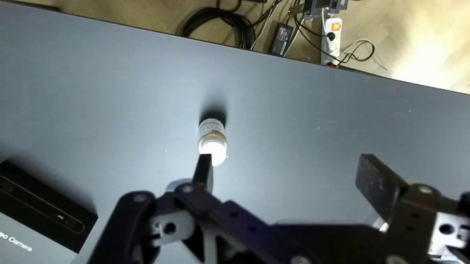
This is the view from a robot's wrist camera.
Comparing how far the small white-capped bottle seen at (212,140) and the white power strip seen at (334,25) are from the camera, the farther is the white power strip.
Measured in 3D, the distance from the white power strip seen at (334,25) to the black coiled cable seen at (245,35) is 17.8 in.
